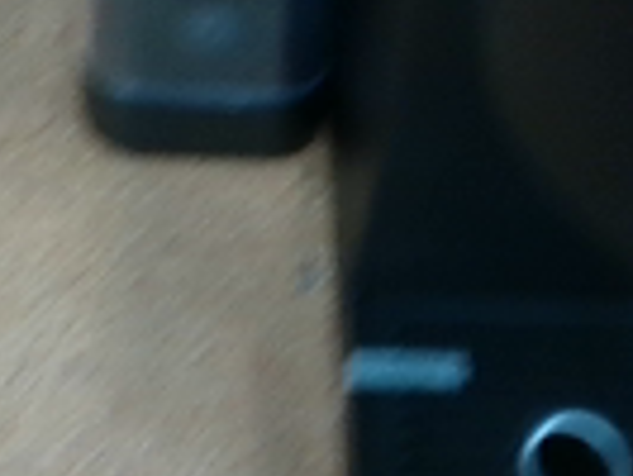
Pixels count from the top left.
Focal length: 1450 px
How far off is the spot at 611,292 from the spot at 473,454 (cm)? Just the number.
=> 6.5
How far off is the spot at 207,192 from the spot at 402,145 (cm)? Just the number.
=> 11.8
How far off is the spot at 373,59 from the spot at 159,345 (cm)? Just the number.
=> 11.2
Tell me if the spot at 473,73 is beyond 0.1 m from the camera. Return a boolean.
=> true
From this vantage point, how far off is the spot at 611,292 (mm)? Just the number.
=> 410
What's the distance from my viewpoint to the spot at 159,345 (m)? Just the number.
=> 0.424
